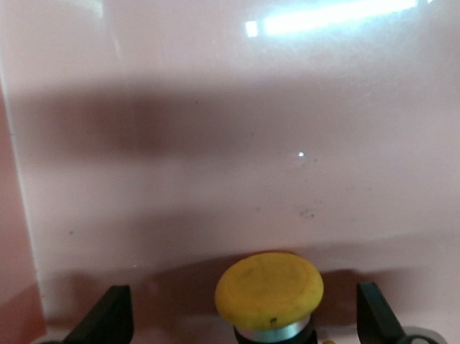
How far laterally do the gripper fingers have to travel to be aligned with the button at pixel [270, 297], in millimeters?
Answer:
11 mm right
